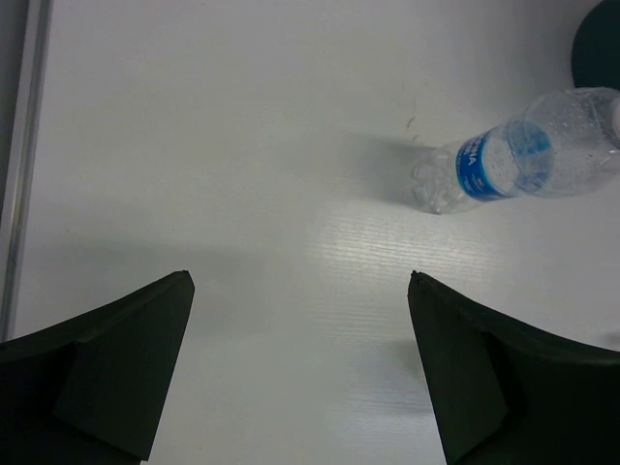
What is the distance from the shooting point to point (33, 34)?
341 mm

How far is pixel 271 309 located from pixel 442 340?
266 mm

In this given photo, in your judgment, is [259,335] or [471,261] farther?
[471,261]

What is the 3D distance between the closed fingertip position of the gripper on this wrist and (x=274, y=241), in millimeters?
217

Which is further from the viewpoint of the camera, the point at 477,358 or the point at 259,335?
the point at 259,335

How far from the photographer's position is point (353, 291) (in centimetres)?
37.4

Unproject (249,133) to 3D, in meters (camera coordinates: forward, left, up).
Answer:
(0.363, 0.061, 0.095)

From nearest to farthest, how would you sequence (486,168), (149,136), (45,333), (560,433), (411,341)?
(560,433)
(45,333)
(486,168)
(149,136)
(411,341)

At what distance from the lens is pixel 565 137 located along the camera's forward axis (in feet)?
0.685

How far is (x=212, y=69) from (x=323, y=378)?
12.41 inches

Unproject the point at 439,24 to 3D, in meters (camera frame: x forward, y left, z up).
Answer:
(0.395, -0.132, 0.218)

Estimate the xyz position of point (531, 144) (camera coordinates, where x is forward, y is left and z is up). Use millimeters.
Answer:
(225, -130, 53)

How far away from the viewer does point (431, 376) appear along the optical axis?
12.2 centimetres

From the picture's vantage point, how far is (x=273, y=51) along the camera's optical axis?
369 mm

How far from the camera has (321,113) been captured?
0.374 metres

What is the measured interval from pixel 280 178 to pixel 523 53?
299 mm

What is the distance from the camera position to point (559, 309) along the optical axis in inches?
16.04

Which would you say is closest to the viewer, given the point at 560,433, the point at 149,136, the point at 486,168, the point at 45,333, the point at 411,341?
the point at 560,433

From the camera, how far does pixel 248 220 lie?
1.184 ft

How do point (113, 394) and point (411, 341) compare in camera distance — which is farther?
point (411, 341)

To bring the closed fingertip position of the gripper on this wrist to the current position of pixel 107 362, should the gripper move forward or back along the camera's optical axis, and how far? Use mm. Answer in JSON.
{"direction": "back", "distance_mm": 59}

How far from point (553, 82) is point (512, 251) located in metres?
0.192

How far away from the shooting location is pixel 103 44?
34.5 cm

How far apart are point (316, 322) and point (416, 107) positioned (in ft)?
0.786

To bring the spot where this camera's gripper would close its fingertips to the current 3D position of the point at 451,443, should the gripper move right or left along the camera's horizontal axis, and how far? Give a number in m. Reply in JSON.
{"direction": "right", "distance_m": 0.045}

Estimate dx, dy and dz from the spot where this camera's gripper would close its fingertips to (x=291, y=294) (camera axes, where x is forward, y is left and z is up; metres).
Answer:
(0.216, 0.015, -0.040)

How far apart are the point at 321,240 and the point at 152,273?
0.160 meters
